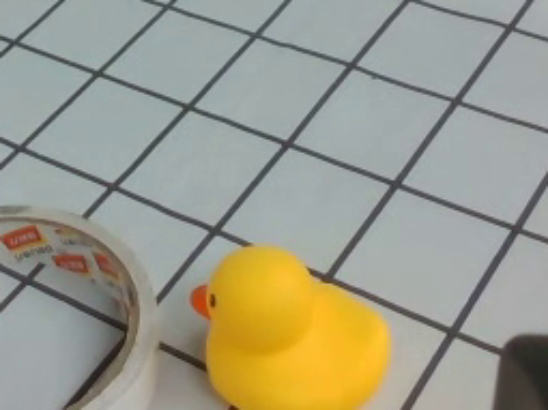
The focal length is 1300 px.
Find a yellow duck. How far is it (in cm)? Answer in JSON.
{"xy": [297, 353], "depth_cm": 35.8}
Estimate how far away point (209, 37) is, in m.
0.511
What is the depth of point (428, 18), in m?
0.508
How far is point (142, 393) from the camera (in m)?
0.366
